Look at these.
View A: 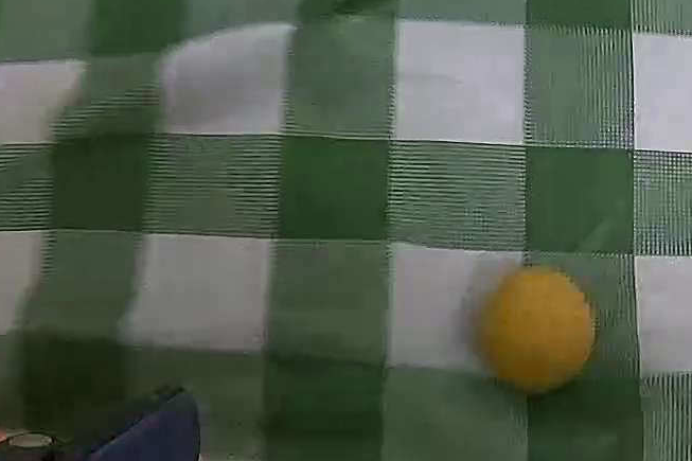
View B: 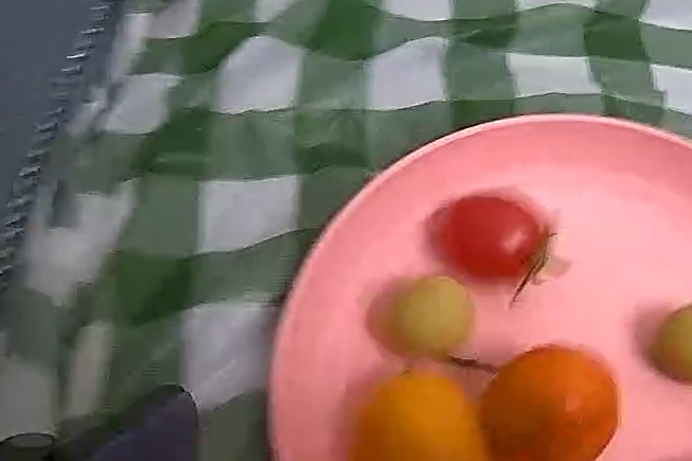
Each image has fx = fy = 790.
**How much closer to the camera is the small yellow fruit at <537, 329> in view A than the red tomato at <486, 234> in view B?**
7.5 cm

